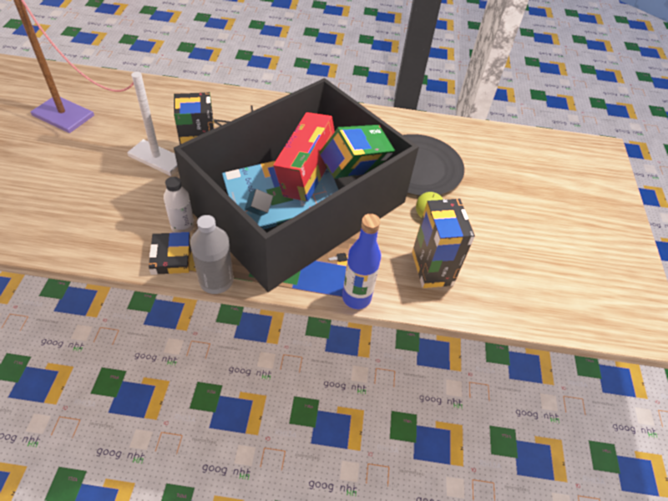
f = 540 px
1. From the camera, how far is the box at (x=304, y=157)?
107.6 cm
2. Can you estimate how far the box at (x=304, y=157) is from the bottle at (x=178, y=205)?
27.2 cm
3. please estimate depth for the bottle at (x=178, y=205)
109.2 cm
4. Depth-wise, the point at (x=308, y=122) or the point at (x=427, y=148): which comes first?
The point at (x=308, y=122)
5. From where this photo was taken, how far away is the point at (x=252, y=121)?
117.2 cm
